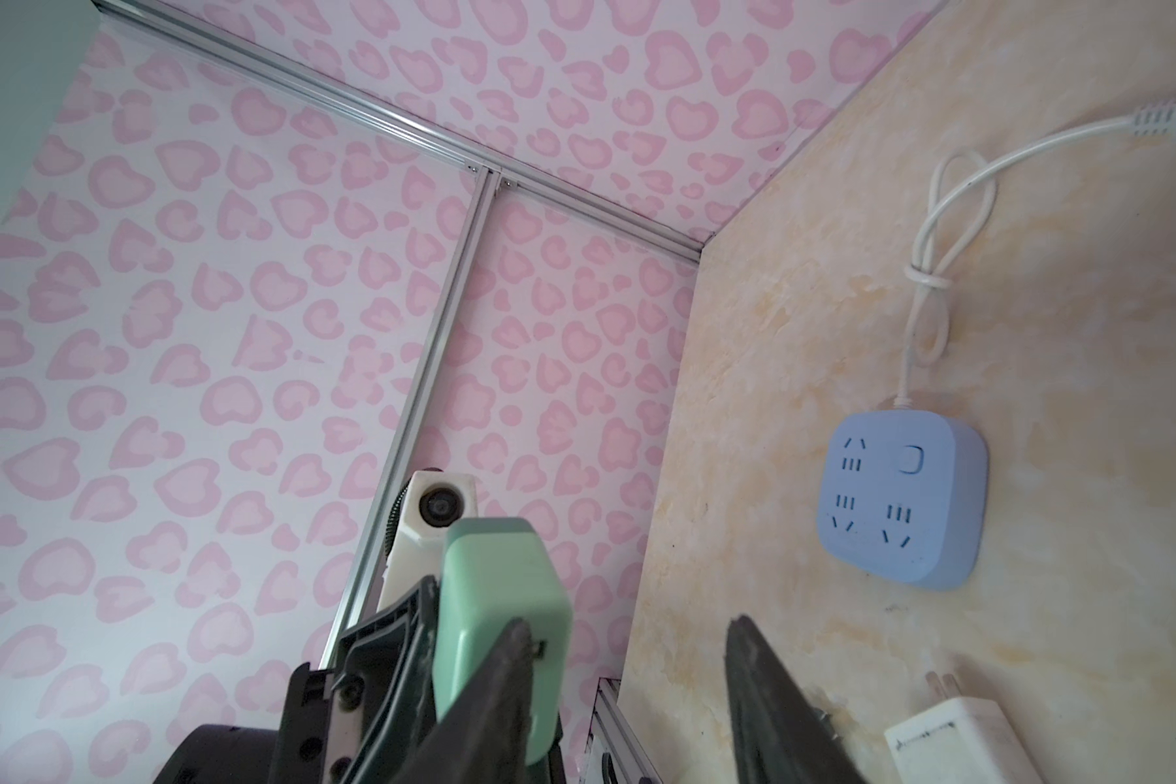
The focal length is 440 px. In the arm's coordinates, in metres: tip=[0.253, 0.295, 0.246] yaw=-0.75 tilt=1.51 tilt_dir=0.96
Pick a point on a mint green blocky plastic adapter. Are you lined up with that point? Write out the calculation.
Mint green blocky plastic adapter: pixel (498, 583)
Where the gripper would land if lowered vertically: right of the picture
Offset right in the picture ≈ -0.007 m
Offset up in the picture ≈ 0.011 m
Picture right, in the arm's axes = (cos(yaw), sin(yaw)) = (cos(-0.75), sin(-0.75)) = (0.732, -0.682)
Picture up, in the arm's axes = (-sin(yaw), cos(yaw)) = (0.682, 0.732)
Move = offset right × picture right + offset up × picture up = -0.007 × (0.732, -0.682) + 0.011 × (0.682, 0.732) = (0.002, 0.013) m
Goal = tip + move = (0.253, 0.295) + (0.002, 0.013) = (0.255, 0.308) m
Length of the move = √(0.002² + 0.013²) = 0.013 m
Lined up (within 0.02 m)? 0.013 < 0.02, so yes
